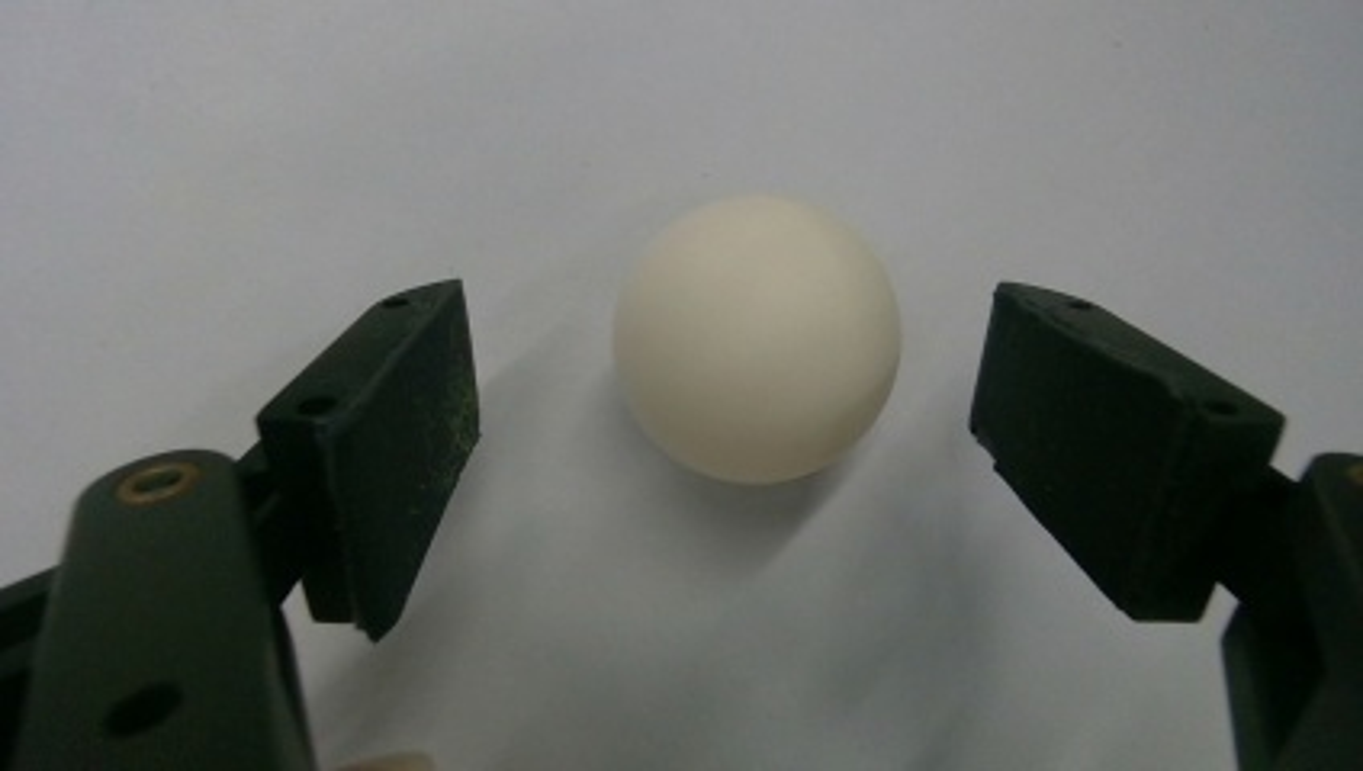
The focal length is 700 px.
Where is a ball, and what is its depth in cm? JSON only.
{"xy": [753, 338], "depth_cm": 8.2}
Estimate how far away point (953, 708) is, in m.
0.103
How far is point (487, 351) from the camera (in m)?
0.114
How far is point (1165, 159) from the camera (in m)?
0.147
